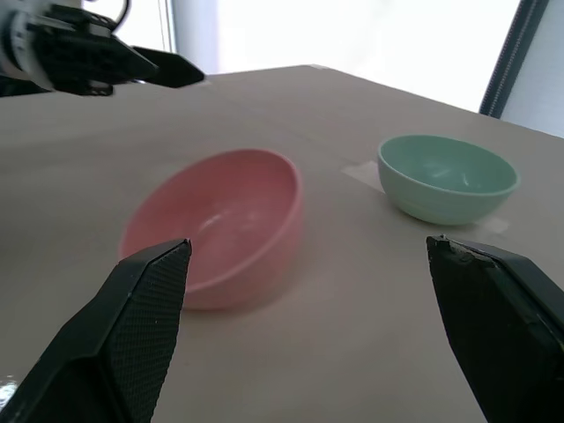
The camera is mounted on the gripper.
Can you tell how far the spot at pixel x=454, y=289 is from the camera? Roughly 9cm.
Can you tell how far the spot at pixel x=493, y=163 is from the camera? Roughly 33cm.
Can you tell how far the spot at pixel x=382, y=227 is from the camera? Roughly 31cm.
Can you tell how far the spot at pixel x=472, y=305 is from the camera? Roughly 8cm.
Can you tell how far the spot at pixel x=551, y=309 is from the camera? Roughly 6cm.
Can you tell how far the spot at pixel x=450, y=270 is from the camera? Roughly 9cm.
